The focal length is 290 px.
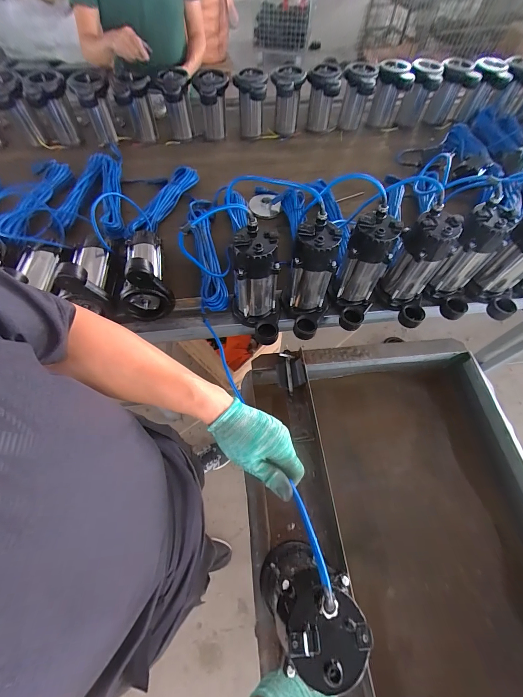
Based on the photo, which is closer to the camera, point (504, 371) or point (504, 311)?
point (504, 311)

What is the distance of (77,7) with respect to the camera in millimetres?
1093

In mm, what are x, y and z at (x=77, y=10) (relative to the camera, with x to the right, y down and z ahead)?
(-692, -1271, 1094)

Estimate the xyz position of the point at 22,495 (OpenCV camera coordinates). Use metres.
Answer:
(-0.158, 0.097, 0.192)

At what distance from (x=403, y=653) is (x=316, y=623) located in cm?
45.6

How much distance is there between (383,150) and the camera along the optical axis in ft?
3.72

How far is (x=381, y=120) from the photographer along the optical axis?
4.089ft

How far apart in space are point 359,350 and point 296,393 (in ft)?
0.65

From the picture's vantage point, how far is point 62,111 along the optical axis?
1065 millimetres

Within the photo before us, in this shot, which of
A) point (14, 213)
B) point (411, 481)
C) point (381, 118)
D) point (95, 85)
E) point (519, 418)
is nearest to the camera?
point (411, 481)

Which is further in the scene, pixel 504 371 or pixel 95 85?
pixel 504 371

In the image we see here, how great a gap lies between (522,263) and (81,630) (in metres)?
0.99

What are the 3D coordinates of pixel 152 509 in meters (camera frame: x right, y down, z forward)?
(-0.121, 0.180, 0.325)

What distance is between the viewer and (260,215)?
3.162 feet

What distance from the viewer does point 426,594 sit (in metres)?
0.62

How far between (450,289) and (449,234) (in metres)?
0.22

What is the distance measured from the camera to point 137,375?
14.48 inches

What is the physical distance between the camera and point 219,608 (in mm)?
1122

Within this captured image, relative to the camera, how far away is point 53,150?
1151 mm

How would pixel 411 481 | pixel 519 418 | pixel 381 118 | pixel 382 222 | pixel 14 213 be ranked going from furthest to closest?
pixel 519 418 → pixel 381 118 → pixel 14 213 → pixel 411 481 → pixel 382 222

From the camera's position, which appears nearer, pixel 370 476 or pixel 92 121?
pixel 370 476

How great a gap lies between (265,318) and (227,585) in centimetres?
112.2

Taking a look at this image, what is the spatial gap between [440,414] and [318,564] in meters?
0.66
